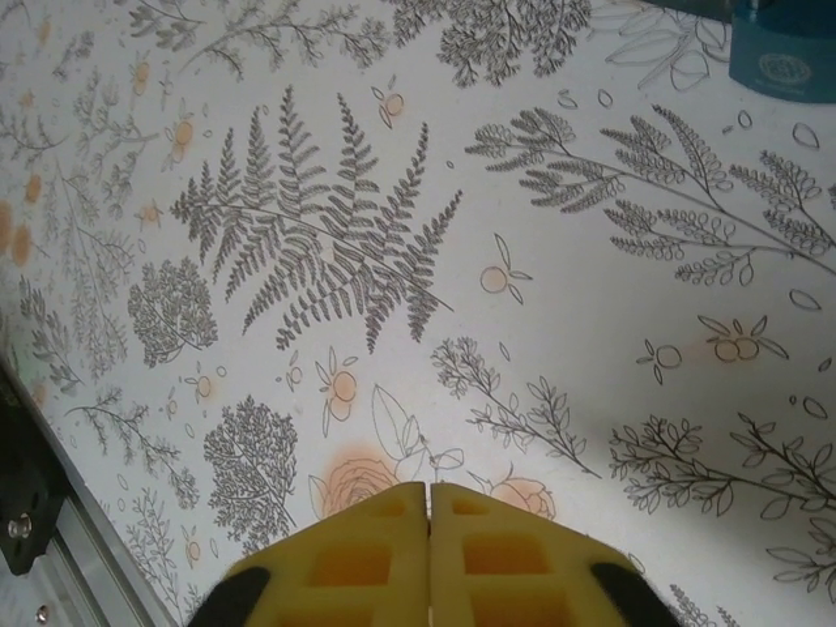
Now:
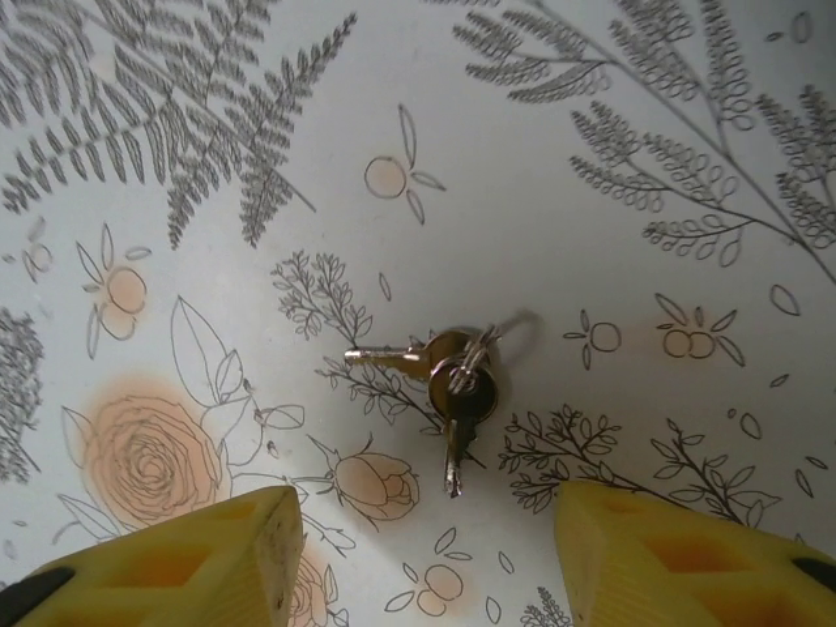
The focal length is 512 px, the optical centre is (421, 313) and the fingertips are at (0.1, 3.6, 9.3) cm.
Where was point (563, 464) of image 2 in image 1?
[662, 465]
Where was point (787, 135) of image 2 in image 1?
[760, 184]
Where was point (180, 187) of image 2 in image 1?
[372, 314]
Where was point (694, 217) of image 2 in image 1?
[709, 256]
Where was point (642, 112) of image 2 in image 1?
[651, 198]
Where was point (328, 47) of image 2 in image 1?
[448, 212]
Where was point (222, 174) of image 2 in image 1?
[396, 300]
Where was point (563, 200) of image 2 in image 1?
[612, 267]
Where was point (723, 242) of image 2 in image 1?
[737, 268]
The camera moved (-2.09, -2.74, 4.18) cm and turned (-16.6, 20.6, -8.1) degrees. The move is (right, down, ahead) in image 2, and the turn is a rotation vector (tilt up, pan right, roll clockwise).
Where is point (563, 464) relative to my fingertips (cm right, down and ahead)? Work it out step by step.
In image 1: (662, 465)
Lens distortion: small
With the camera's turn undone = (662, 465) rotated by (16.6, -20.6, 8.1) degrees = (446, 321)
Parallax in y = 321 - 464 = -143 px
Pixels from centre = 321 - 313 = 8 px
Depth = (focal length · move down - pixels from centre · move ahead) / parallax = (512 · (-2.74) - 8 · 4.18) / (-143) = (-1402.88 - 33.44) / (-143) = -1436.32 / (-143) = 10.0 cm
Right of the camera = (x - centre x) · depth / focal length = (563 - 421) · 10.0 / 512 = 2.8 cm
Down from the camera = (y - centre y) · depth / focal length = (464 - 313) · 10.0 / 512 = 2.9 cm
From the fingertips = (right, down, depth) - fingertips = (2.8, 2.9, 10.0) - (0.1, 3.6, 9.3) = (2.7, -0.7, 0.7) cm
Would closing now pinch that exact spot? maybe
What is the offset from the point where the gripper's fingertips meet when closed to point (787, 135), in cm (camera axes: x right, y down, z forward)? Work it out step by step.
In image 1: (760, 184)
Lens distortion: small
With the camera's turn undone = (760, 184) rotated by (16.6, -20.6, 8.1) degrees = (581, 81)
Parallax in x = 581 - 787 = -206 px
Pixels from centre = 581 - 421 = 160 px
Depth = (focal length · move right - pixels from centre · move ahead) / parallax = (512 · (-2.09) - 160 · 4.18) / (-206) = (-1070.08 - 668.8) / (-206) = -1738.88 / (-206) = 8.4 cm
Right of the camera = (x - centre x) · depth / focal length = (787 - 421) · 8.4 / 512 = 6.0 cm
Down from the camera = (y - centre y) · depth / focal length = (135 - 313) · 8.4 / 512 = -2.9 cm
From the fingertips = (right, down, depth) - fingertips = (6.0, -2.9, 8.4) - (0.1, 3.6, 9.3) = (5.9, -6.5, -0.9) cm
Would closing now pinch that exact spot? no
